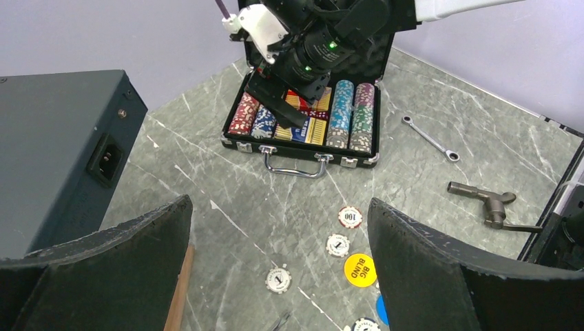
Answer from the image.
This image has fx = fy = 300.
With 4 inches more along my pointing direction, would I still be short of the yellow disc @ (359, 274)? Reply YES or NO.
NO
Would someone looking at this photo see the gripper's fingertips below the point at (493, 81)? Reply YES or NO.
YES
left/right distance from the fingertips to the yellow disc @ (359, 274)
right by 4.3 inches
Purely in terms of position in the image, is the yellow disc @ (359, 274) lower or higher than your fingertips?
lower
